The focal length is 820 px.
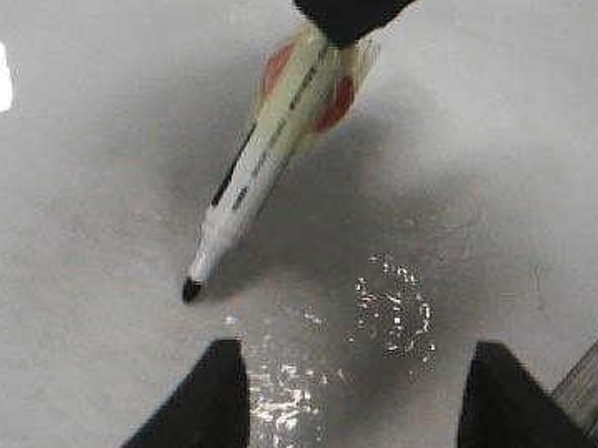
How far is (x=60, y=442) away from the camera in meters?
0.231

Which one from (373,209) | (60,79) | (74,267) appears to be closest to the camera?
(74,267)

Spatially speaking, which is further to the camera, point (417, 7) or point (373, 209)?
point (417, 7)

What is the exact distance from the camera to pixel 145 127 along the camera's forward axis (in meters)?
0.285

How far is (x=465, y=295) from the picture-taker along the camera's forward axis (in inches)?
13.22

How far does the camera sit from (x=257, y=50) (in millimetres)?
329

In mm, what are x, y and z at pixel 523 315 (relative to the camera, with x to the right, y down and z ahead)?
(96, 39, 350)

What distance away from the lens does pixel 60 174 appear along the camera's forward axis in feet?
0.859

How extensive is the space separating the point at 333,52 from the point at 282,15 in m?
0.106

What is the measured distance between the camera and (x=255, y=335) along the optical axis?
10.88 inches

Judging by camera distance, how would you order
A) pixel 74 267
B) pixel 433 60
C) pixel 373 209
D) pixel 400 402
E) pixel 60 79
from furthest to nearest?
1. pixel 433 60
2. pixel 373 209
3. pixel 400 402
4. pixel 60 79
5. pixel 74 267

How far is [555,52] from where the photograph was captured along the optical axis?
46.5 centimetres

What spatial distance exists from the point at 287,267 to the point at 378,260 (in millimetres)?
43

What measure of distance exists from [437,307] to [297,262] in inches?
2.54

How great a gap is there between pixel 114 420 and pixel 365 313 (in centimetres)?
10.1

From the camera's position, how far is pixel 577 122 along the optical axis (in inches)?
17.52

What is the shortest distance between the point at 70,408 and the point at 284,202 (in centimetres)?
10.7

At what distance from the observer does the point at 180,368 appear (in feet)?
0.846

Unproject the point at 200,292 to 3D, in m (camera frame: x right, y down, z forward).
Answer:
(-0.032, 0.022, 0.271)

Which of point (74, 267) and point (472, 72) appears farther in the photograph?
point (472, 72)

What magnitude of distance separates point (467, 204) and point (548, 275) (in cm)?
5.1

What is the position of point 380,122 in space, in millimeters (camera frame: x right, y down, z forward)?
(35, -44, 353)

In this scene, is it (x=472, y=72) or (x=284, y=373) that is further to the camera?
(x=472, y=72)
